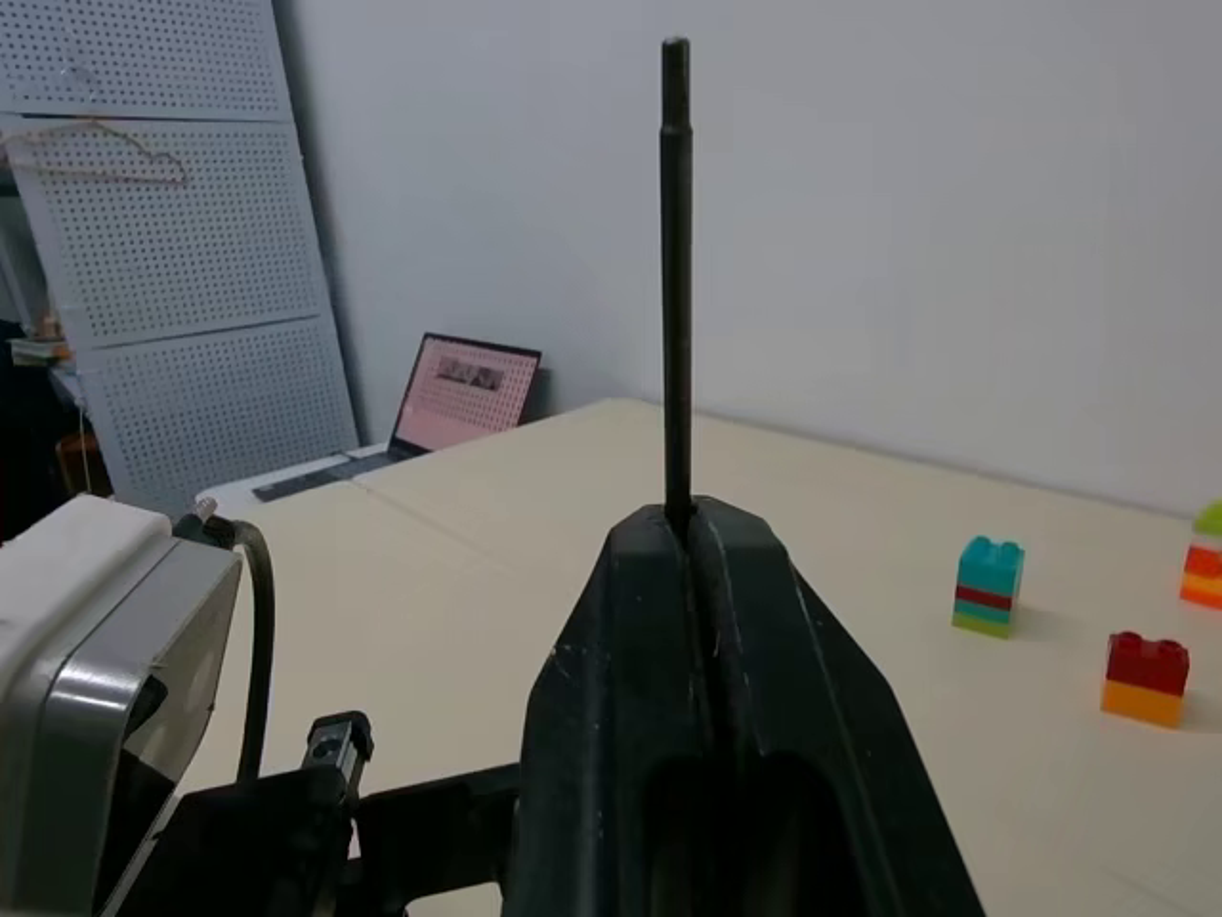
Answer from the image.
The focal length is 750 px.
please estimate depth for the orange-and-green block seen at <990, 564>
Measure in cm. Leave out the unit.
42.8
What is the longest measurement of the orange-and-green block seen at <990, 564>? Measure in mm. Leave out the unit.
53
